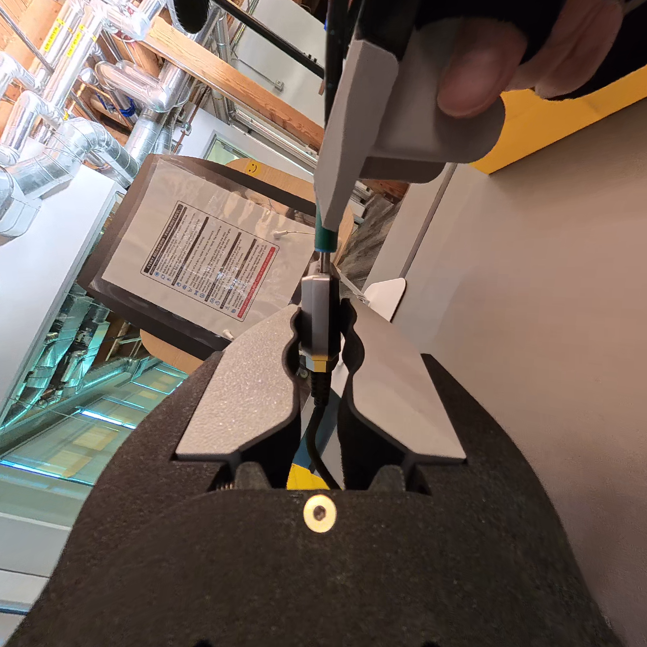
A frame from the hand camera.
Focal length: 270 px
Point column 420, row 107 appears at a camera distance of 9.1 centimetres.
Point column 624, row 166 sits 20.6 centimetres from the camera.
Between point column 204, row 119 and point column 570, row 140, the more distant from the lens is point column 204, row 119.
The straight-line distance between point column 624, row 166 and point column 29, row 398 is 451.0 centimetres.
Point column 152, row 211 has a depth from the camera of 42.0 centimetres.
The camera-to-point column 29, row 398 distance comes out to 296.7 centimetres.
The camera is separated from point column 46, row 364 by 295.6 centimetres.
